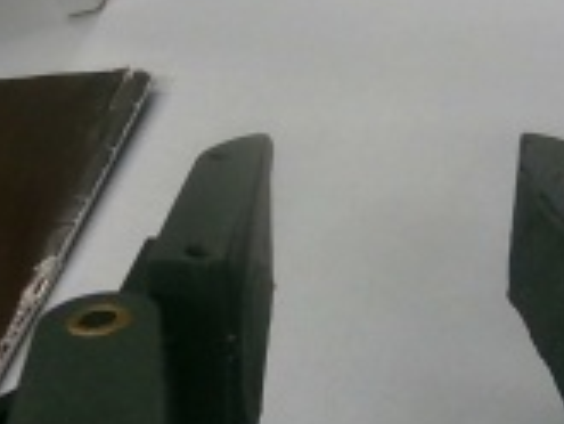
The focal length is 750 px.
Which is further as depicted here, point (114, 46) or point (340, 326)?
point (114, 46)

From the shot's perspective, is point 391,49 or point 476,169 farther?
point 391,49

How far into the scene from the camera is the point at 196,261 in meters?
0.075

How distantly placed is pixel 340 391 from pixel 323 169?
0.195 ft

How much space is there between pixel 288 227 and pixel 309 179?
1.4 cm

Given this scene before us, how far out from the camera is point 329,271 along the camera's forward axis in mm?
171

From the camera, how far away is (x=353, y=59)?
20.9 centimetres

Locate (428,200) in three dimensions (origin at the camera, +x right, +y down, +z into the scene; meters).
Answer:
(0.034, -0.003, 0.171)

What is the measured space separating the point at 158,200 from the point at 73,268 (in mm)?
28

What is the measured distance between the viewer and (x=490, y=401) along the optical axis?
0.460 ft

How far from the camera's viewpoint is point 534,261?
0.095 meters

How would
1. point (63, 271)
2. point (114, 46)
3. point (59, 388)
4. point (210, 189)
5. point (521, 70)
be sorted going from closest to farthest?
point (59, 388)
point (210, 189)
point (521, 70)
point (63, 271)
point (114, 46)

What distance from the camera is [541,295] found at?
0.093 metres

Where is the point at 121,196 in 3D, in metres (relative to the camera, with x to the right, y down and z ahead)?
(-0.045, -0.005, 0.213)

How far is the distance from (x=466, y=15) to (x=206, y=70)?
0.082 meters

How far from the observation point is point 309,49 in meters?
0.220

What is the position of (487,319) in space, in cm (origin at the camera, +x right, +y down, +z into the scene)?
(4.1, 2.1, 14.9)

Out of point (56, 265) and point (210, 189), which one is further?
point (56, 265)

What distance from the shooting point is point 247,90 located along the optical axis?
0.219 meters

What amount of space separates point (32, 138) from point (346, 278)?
121 millimetres

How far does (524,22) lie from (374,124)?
0.165 ft

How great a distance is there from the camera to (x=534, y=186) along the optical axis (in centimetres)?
9.4

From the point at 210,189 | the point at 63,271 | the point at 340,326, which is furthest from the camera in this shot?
the point at 63,271
